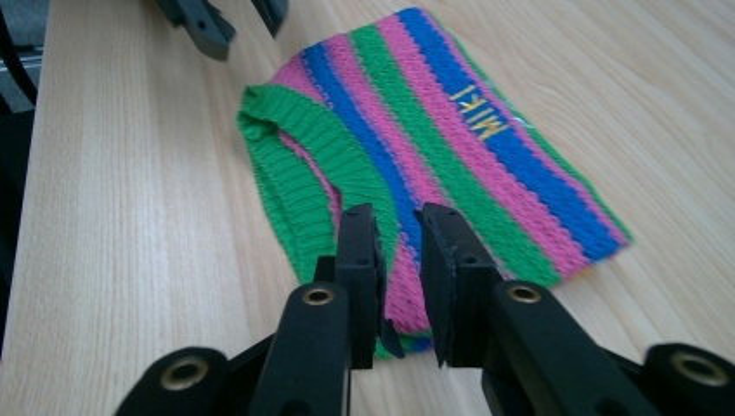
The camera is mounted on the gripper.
The estimated depth of pixel (533, 68) from the camera is 0.24 m.
From the viewpoint of this photo, pixel (600, 28) is 0.27 m away.
The 3D distance between pixel (600, 28) and pixel (513, 266) comes to 0.23 m.
Out of pixel (538, 174) and pixel (526, 106), the one further from the camera is pixel (526, 106).
The direct distance between pixel (538, 174) and pixel (59, 111) works out to 0.24 m.
The depth at pixel (59, 111) is 0.19 m.
A straight line from pixel (526, 106) to pixel (533, 68) would be 0.04 m long.
